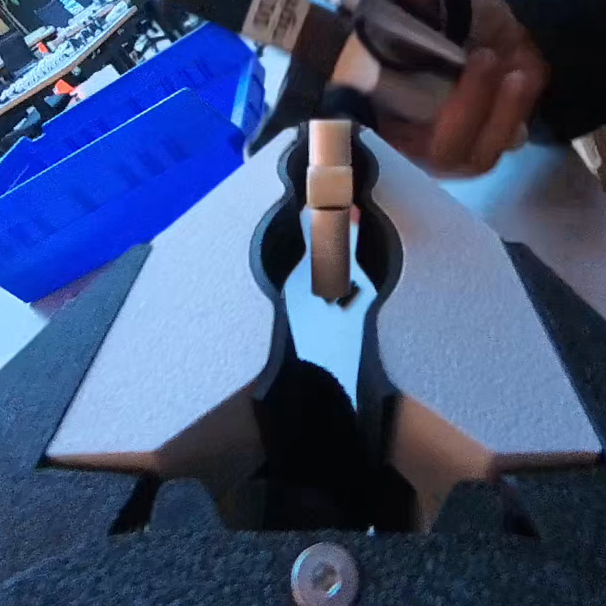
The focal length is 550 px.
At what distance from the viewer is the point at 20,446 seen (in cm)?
7.1

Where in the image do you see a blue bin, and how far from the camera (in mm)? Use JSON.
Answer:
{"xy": [104, 179], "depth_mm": 453}

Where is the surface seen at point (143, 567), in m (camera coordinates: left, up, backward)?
(0.014, -0.023, -0.057)

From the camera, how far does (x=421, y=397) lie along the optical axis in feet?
0.240

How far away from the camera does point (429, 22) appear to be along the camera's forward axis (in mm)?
212

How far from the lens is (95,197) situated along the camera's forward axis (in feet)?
1.533

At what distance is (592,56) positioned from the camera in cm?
26.4

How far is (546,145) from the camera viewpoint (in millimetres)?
297

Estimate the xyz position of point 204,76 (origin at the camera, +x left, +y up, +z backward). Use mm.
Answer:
(109, 257, -586)

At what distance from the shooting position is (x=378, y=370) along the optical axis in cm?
7.6

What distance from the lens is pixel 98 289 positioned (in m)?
0.090
